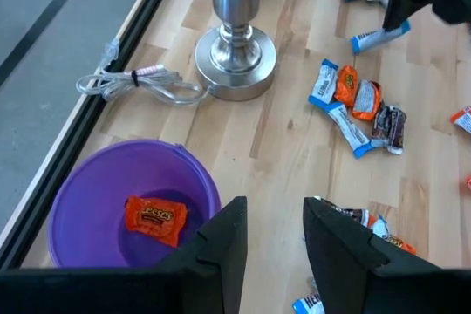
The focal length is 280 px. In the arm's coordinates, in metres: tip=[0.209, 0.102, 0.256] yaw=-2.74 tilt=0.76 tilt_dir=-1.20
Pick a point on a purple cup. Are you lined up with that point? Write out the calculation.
Purple cup: pixel (84, 187)
Where the gripper would land if lowered straight down: (255, 260)
Gap right in the picture ≈ -0.172 m
Gap up in the picture ≈ 0.061 m
Picture right, in the arm's axes = (cos(yaw), sin(yaw)) = (cos(-2.74), sin(-2.74)) = (-0.920, -0.391)
Picture up, in the arm's axes = (-sin(yaw), cos(yaw)) = (0.391, -0.920)
Move = gap right · picture right + gap up · picture up = -0.172 · (-0.920, -0.391) + 0.061 · (0.391, -0.920) = (0.182, 0.011) m
New position = tip + move = (0.209, 0.102) + (0.182, 0.011) = (0.391, 0.113) m
Distance to move = √(0.182² + 0.011²) = 0.182 m
Lined up (within 0.02 m)? 0.182 ≥ 0.02, so no
